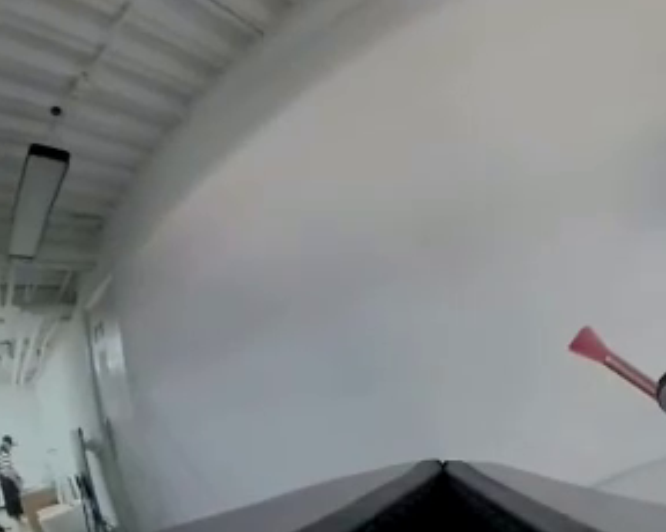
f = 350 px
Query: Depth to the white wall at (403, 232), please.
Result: ~34.9 in.
